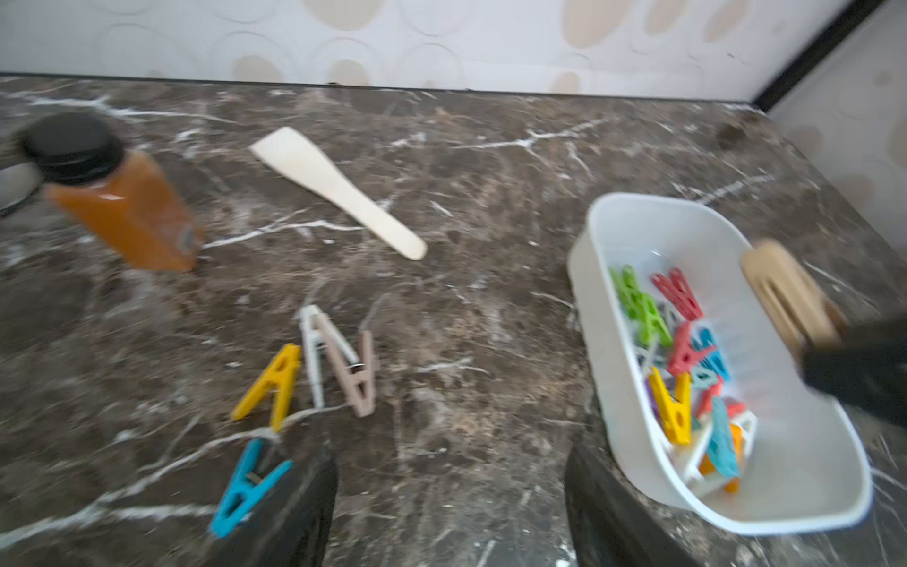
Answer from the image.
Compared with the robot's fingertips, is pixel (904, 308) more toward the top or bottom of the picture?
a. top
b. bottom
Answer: a
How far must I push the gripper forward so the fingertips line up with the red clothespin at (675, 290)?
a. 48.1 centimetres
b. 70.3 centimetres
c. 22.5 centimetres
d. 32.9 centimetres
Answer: c
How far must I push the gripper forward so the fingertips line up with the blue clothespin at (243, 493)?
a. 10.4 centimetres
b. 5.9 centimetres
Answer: b
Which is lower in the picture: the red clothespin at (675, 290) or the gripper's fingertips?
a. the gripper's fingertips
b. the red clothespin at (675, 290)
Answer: a
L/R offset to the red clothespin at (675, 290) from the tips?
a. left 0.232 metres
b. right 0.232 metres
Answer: b
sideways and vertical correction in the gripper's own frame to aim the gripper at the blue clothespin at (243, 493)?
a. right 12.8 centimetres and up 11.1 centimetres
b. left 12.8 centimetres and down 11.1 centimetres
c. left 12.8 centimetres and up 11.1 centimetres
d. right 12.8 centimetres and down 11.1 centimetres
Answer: b
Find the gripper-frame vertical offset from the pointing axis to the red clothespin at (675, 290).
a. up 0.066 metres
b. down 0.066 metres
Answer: b
